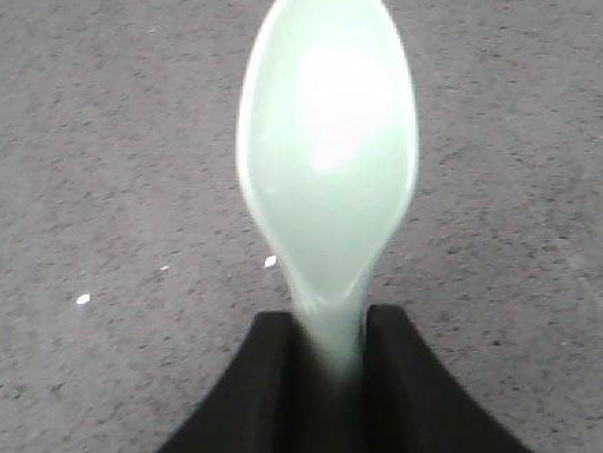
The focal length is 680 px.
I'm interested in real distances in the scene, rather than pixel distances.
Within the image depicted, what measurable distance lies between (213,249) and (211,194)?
3.6 cm

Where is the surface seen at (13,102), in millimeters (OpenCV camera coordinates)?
(-188, -81, 450)

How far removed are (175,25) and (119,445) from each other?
273 mm

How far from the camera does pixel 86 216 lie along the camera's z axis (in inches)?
16.35

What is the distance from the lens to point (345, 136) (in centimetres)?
12.1

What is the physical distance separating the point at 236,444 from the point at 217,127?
37.1 cm

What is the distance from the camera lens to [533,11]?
1.502 ft

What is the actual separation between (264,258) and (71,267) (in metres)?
0.111

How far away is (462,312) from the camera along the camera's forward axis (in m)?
0.380

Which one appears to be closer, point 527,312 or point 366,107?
point 366,107

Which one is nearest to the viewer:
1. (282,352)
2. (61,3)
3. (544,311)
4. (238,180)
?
(282,352)

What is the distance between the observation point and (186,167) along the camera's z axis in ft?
1.394

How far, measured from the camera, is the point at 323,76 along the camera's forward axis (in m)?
0.121

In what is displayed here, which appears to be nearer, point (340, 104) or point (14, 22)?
point (340, 104)

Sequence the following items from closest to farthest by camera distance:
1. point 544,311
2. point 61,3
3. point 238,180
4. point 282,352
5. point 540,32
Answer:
1. point 282,352
2. point 544,311
3. point 238,180
4. point 540,32
5. point 61,3

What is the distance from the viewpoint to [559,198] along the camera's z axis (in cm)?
40.2

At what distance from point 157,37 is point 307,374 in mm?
393

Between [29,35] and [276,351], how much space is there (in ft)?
1.444

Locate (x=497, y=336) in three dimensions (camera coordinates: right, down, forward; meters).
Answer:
(0.107, 0.060, 0.374)

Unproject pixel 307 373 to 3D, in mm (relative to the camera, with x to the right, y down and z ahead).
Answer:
(1, 25, 120)

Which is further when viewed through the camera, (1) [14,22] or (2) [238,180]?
(1) [14,22]

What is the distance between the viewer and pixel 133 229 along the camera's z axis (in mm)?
410

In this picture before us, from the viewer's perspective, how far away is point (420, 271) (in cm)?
39.0
